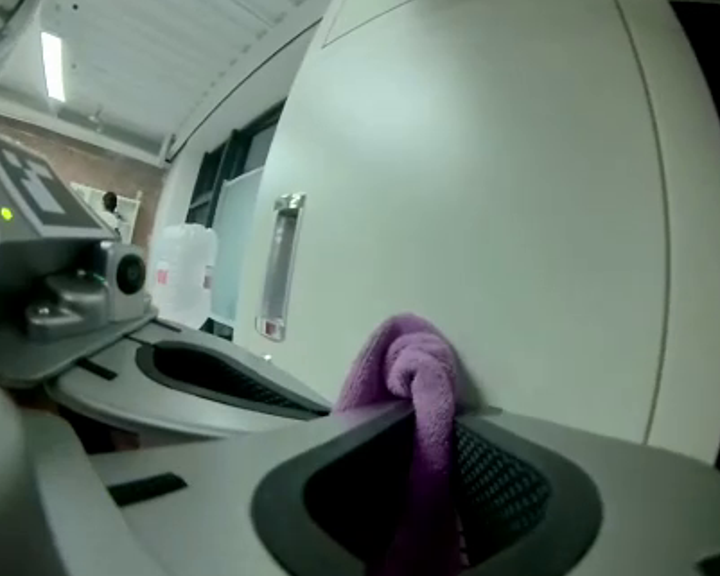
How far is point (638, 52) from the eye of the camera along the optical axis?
5.4 centimetres

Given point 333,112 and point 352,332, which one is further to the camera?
point 333,112

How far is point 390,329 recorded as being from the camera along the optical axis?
120 millimetres

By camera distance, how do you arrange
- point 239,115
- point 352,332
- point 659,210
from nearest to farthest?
point 659,210, point 352,332, point 239,115

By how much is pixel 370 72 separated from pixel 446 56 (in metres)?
0.07

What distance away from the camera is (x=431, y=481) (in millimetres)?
93

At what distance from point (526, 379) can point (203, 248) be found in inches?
52.45

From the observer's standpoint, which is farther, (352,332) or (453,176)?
(352,332)

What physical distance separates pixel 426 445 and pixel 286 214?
0.590 ft

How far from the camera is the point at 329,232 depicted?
172 millimetres

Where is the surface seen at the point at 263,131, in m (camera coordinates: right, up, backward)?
(-0.985, 1.449, -2.400)

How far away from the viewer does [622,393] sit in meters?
0.06

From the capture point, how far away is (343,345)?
15.4 cm

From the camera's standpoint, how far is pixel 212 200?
8.490 ft

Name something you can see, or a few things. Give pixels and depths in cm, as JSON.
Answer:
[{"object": "bunched cloth", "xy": [410, 361], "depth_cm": 10.3}, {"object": "door", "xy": [485, 157], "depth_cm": 10.6}]

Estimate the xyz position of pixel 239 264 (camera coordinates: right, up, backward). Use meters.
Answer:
(-0.915, 0.166, -2.072)

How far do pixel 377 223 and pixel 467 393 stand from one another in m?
0.10

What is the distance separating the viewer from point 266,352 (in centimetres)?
20.9
